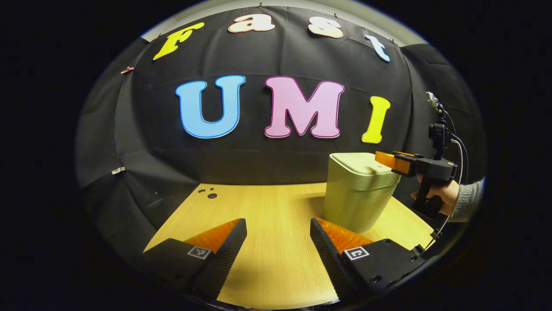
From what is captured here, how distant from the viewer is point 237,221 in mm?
137

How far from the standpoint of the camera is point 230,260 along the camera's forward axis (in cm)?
8.4

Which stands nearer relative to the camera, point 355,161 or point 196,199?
point 355,161

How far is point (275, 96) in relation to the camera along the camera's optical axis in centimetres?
50.7

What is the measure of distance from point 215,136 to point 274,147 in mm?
265

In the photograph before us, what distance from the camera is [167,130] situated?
1.577 feet

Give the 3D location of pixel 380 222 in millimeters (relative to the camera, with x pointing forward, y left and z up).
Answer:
(392, -424, -290)

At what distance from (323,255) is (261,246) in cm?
35.2

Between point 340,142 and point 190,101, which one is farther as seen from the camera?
point 340,142

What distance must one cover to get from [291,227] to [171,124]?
0.706 m

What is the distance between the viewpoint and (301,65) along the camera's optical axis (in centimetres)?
45.6

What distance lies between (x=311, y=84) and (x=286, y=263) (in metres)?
0.739

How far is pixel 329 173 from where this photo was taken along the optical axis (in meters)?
0.443

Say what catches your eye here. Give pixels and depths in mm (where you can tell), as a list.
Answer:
- black cloth wall [267, 160]: 643 mm
- light wooden table [267, 216]: 510 mm
- grey knitted sleeve [470, 198]

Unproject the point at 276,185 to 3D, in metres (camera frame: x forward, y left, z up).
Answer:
(0.758, 0.004, -0.165)

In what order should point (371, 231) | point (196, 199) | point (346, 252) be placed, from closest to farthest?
point (346, 252) → point (371, 231) → point (196, 199)

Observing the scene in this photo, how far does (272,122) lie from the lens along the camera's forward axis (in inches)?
21.74

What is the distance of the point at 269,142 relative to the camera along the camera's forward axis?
0.599 metres
